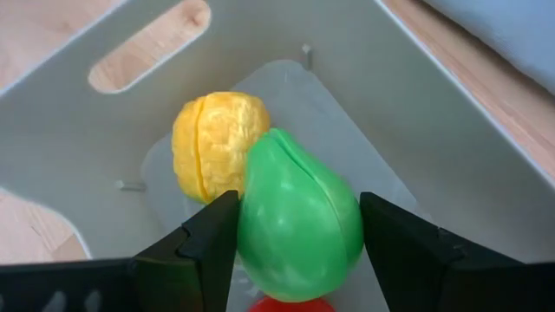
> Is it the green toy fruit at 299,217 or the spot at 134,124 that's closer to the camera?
Going with the green toy fruit at 299,217.
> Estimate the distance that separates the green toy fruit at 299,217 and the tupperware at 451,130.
About 58 millimetres.
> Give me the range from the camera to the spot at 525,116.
It's roughly 144 millimetres from the lens.
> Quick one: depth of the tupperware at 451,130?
I'd estimate 93 millimetres.
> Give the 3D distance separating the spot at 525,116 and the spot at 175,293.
Straight line: 180 millimetres.
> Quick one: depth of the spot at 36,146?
Close to 106 millimetres.
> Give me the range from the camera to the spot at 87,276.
Estimated at 35 millimetres.
